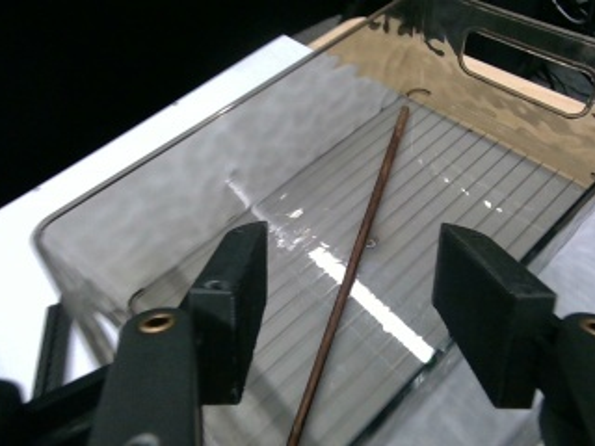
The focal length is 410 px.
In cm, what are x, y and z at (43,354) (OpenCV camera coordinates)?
(-13.7, 7.1, 22.2)

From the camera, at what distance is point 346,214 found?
24.6cm

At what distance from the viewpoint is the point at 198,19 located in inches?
16.96

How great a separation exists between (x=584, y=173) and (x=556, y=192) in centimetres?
1.9

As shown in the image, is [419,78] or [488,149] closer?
[488,149]

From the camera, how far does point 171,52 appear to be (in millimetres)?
428

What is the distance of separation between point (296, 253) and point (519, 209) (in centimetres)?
13.0

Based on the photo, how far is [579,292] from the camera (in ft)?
0.64

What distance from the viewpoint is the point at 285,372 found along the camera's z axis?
0.20m

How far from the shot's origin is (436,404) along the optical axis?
17.8cm

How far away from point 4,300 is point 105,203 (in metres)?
0.12

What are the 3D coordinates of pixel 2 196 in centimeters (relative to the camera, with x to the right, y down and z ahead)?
(-26.5, -2.4, 37.2)

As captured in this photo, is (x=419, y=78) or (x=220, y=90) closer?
(x=419, y=78)

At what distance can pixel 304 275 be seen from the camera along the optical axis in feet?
0.75

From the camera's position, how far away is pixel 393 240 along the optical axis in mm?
230

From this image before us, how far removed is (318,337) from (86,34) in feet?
1.14

